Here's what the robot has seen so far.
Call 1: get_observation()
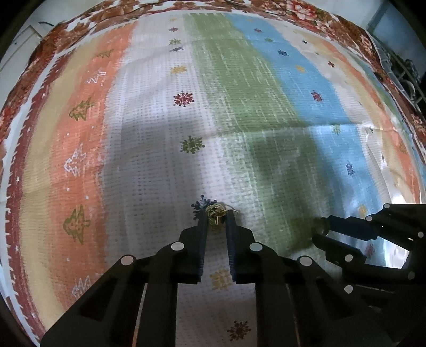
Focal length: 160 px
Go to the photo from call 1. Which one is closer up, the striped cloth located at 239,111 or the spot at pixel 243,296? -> The spot at pixel 243,296, I think.
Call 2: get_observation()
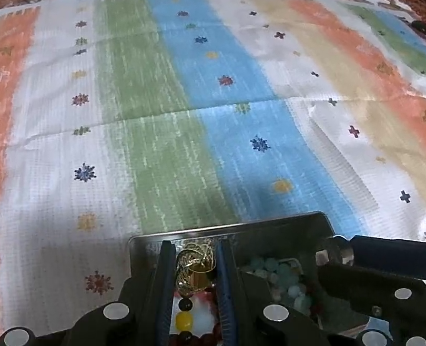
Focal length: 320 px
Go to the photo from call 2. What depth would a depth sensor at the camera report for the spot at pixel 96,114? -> 359 mm from the camera.
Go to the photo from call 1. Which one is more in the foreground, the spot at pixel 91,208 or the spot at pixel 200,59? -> Going with the spot at pixel 91,208.
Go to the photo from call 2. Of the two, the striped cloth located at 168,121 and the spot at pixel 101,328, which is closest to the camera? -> The spot at pixel 101,328, I think.
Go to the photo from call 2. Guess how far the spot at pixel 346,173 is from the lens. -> Close to 343 mm.
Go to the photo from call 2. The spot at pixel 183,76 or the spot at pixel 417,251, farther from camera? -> It would be the spot at pixel 183,76.
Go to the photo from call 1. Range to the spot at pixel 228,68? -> Somewhere near 187 mm.
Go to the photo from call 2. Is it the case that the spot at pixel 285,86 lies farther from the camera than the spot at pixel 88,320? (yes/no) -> Yes.
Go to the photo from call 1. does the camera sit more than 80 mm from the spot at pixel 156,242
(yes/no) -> Yes.
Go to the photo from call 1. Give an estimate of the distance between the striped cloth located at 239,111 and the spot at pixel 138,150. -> Around 109 mm, point to point.
